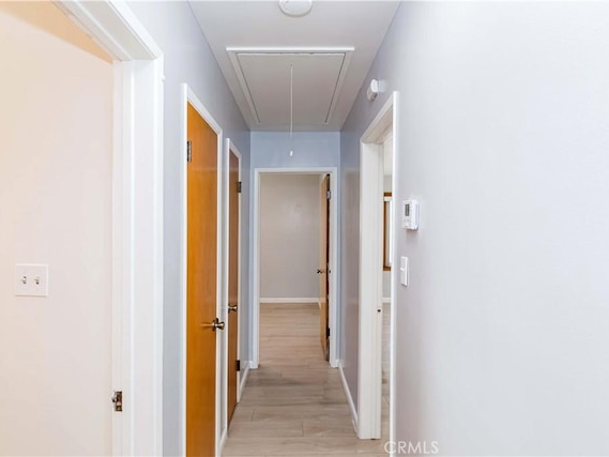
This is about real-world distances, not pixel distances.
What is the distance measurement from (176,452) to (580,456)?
54.4 inches

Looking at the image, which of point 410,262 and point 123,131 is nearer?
point 123,131

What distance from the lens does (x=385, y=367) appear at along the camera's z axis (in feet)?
12.1

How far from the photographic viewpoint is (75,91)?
121 cm

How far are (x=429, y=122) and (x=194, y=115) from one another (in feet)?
3.40

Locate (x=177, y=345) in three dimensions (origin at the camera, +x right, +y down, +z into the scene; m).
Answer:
(-0.51, 0.46, 1.45)

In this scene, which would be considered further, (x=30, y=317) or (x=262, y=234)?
(x=262, y=234)

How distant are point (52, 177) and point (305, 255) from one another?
5.82 metres

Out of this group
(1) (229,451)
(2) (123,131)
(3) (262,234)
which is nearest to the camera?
(2) (123,131)

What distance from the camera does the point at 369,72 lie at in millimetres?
2266

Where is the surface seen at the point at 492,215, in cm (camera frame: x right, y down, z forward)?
(45, -3, 89)

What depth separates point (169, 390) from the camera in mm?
1374

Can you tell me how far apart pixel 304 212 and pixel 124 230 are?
5743mm

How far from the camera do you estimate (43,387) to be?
4.04 ft

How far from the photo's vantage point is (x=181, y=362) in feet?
4.92

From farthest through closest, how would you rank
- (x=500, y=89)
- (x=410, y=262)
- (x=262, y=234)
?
1. (x=262, y=234)
2. (x=410, y=262)
3. (x=500, y=89)

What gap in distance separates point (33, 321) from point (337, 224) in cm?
287

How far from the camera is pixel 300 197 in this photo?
22.4 feet

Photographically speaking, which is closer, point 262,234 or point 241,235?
point 241,235

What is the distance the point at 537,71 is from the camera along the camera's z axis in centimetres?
73

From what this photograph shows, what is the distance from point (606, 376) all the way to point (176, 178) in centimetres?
137

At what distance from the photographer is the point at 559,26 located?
0.67 meters

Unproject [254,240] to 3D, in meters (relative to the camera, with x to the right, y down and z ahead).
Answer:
(-0.50, 0.12, 3.67)
